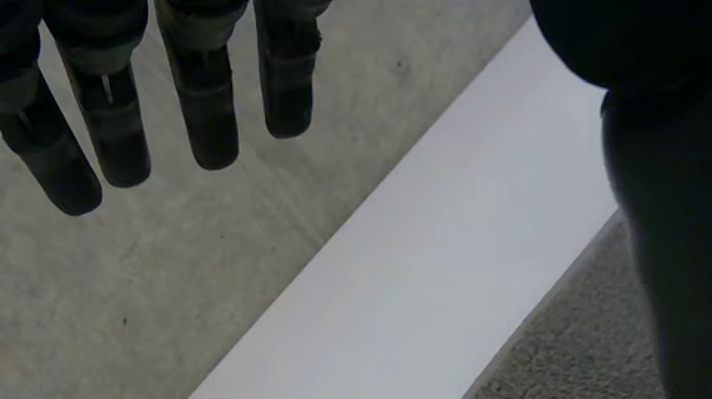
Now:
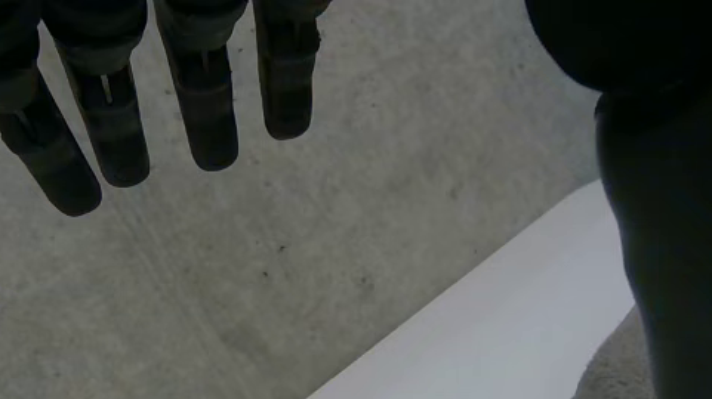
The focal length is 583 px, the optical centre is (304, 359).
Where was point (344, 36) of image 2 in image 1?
out of view
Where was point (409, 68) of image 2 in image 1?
out of view
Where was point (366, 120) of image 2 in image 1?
out of view
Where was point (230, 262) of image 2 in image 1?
[251, 64]
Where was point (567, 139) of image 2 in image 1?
out of view
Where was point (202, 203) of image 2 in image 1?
out of view
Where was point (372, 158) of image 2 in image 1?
out of view
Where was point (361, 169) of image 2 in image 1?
out of view
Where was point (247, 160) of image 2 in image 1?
out of view
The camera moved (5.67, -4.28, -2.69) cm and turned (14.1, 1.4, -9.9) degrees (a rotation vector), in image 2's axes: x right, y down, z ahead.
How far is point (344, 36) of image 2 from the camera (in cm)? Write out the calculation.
Match in image 1: out of view, so can't triangulate
Depth by eye ~ 74.4 cm
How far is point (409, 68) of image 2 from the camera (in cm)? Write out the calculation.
Match in image 1: out of view, so can't triangulate
Depth by eye ~ 78.9 cm
